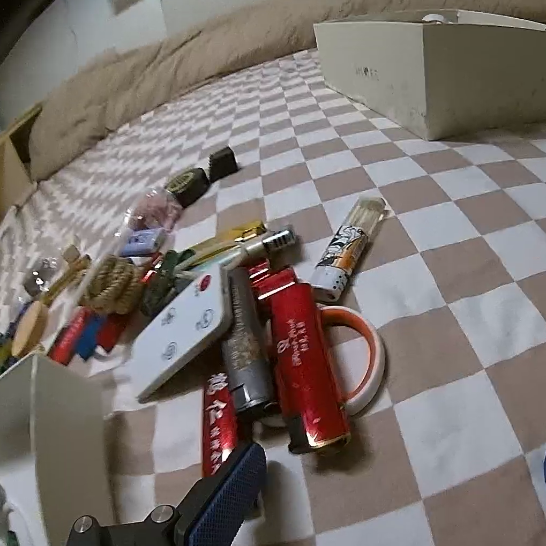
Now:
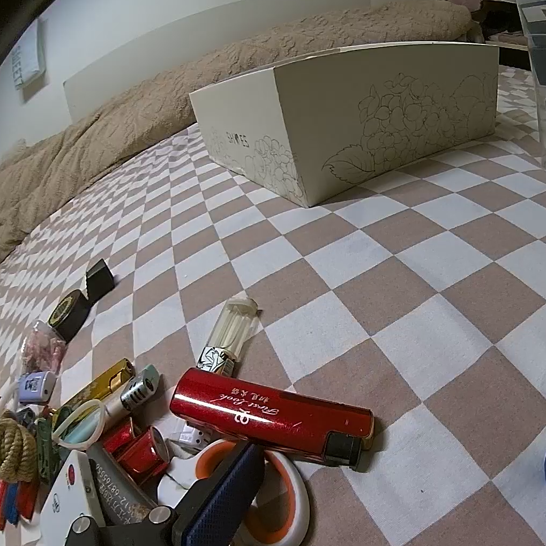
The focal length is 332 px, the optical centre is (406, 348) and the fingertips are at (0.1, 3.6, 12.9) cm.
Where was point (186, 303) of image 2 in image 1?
[321, 189]
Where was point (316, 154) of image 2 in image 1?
[445, 100]
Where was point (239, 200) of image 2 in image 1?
[363, 123]
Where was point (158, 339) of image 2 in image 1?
[293, 211]
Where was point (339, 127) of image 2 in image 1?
[466, 83]
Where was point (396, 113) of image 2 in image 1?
[513, 82]
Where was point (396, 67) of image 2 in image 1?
[520, 45]
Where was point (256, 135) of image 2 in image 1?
[389, 73]
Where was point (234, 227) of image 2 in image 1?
[362, 142]
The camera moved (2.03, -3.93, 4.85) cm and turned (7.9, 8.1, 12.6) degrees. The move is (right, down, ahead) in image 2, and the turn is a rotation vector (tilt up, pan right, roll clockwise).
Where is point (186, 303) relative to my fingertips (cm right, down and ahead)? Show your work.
Match in image 1: (321, 189)
Lens distortion: too large to triangulate
Depth by eye ≈ 16.8 cm
Right of the camera ≈ -13.4 cm
Down from the camera ≈ -2.8 cm
From the fingertips = (right, down, depth) - fingertips = (-13.4, -2.8, 16.8) - (0.1, 3.6, 12.9) = (-13.5, -6.4, 3.9) cm
Is that point where the fingertips would close? no
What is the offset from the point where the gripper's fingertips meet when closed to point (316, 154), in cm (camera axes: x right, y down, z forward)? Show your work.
Match in image 1: (445, 100)
Lens distortion: too large to triangulate
Depth by eye ≈ 20.6 cm
Right of the camera ≈ -6.6 cm
Down from the camera ≈ -14.2 cm
From the fingertips = (right, down, depth) - fingertips = (-6.6, -14.2, 20.6) - (0.1, 3.6, 12.9) = (-6.7, -17.8, 7.7) cm
Is that point where the fingertips would close? no
